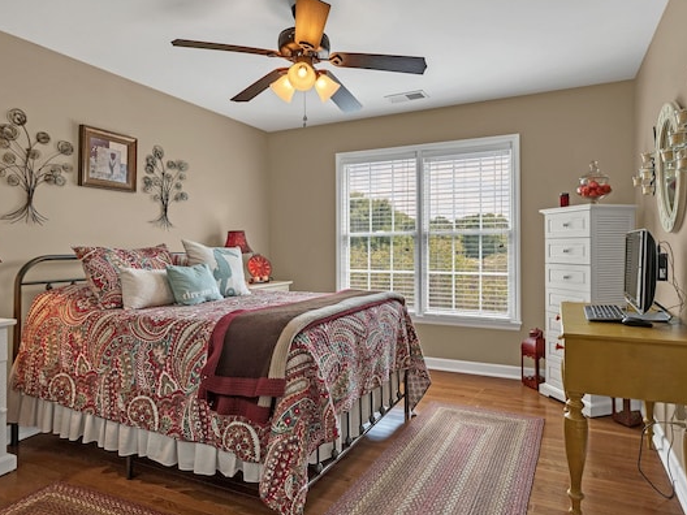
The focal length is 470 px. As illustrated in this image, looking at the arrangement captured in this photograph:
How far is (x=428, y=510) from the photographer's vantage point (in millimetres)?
2209

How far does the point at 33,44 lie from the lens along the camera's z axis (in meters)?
3.16

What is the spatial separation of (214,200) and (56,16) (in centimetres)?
221

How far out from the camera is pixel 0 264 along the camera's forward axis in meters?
2.98

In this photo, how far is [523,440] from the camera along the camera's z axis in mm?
2971

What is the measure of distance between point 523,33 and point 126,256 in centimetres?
304

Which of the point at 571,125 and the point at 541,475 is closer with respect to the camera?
the point at 541,475

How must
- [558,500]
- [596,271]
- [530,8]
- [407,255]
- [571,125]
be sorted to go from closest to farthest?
[558,500]
[530,8]
[596,271]
[571,125]
[407,255]

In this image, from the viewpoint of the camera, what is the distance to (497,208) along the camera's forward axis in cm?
452

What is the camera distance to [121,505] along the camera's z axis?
2244 millimetres

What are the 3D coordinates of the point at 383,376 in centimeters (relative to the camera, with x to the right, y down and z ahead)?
(24, 73, 287)

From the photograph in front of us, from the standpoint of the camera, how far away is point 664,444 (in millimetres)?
2709

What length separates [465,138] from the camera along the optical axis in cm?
461

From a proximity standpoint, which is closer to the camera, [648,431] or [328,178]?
[648,431]

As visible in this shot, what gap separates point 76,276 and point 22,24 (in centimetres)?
169

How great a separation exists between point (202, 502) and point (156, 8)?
2.71 metres

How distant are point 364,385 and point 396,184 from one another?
111 inches

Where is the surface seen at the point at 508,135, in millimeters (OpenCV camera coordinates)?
(1543, -1142, 4405)

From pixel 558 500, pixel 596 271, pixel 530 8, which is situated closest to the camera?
pixel 558 500

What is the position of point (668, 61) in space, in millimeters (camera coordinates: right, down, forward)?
(1885, -1137, 2732)

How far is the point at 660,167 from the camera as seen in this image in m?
2.66

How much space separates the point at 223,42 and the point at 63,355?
2228mm

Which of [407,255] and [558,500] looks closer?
[558,500]
